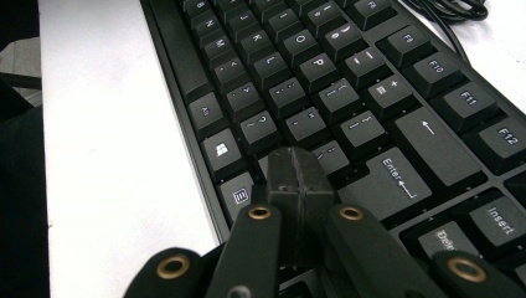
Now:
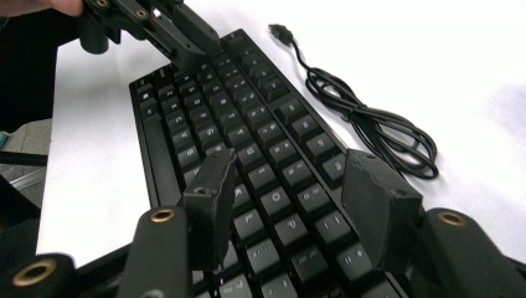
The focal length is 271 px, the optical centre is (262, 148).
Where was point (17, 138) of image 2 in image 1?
[7, 61]
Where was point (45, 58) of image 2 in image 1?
out of view
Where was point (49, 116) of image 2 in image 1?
[36, 33]
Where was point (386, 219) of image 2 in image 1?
on the gripper
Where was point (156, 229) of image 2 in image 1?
on the gripper
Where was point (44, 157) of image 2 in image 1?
[38, 79]
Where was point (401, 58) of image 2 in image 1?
out of view
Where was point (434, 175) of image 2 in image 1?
[482, 15]
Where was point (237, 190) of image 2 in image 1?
[256, 36]
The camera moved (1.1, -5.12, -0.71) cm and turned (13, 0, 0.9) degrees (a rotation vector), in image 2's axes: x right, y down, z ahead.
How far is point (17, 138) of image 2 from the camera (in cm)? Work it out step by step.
Same point in image 1: (7, 61)
Lens distortion: small
Without the rotation = (7, 61) rotated by (-13, 0, -0.9) degrees = (17, 129)
Parallax in y = 129 - 138 = -9 px, too small to triangulate
Depth: about 143.1 cm
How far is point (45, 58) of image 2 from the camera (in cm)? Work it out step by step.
Same point in image 1: out of view, so can't triangulate
Depth: about 96.5 cm
